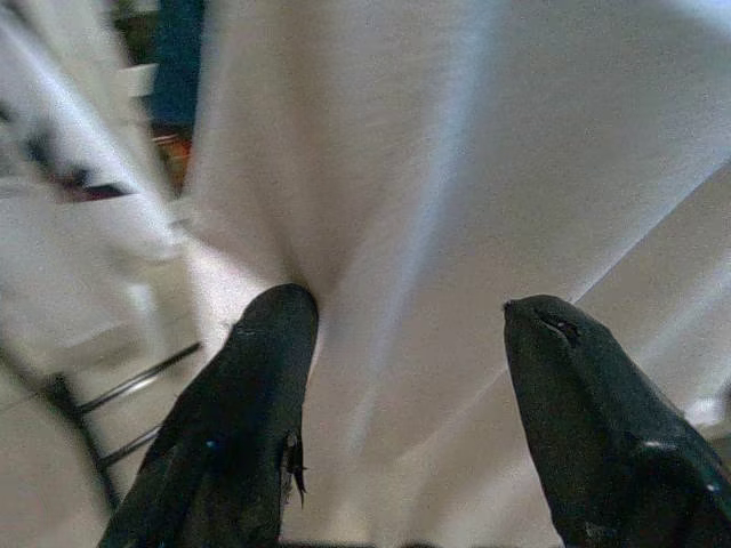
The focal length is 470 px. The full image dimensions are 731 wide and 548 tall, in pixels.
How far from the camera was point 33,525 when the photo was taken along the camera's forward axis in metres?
0.846

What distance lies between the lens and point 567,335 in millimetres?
79

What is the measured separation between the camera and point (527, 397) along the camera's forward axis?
0.288ft

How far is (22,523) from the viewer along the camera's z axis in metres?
0.846

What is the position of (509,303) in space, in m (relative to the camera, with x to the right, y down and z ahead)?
(0.029, 0.005, 0.097)

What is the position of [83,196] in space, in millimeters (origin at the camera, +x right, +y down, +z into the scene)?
(-320, -90, 520)

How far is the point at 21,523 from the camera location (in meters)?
0.846

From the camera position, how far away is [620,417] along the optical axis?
0.063 metres

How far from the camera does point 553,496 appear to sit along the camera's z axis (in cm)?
7.7

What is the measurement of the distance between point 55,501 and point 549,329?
1.073m

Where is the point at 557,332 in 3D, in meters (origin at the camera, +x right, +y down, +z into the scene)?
(0.032, 0.010, 0.080)

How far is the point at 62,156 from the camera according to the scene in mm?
488

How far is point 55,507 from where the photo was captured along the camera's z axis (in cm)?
85.9
